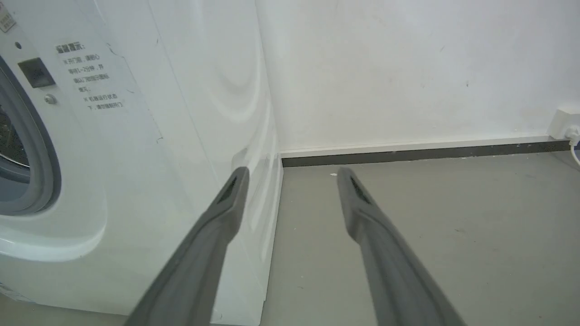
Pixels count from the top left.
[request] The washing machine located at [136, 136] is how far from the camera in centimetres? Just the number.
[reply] 17.7
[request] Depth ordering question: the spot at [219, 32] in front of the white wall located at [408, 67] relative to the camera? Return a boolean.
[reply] True
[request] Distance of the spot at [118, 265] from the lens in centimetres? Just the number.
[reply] 30.5
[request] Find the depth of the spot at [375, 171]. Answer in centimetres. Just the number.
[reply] 75.5
